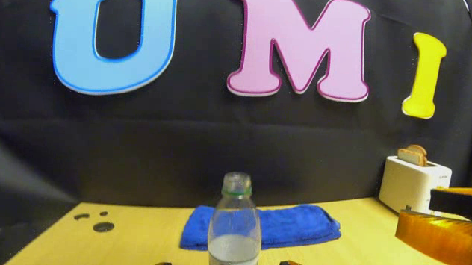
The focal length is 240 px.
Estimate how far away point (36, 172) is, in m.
0.521
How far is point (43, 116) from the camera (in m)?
0.463
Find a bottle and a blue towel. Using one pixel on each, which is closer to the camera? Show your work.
Bottle: at (235, 221), depth ~ 23.4 cm
Blue towel: at (301, 225), depth ~ 48.9 cm
Compare the depths: 23.4 < 48.9
Closer: bottle
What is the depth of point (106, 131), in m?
0.492
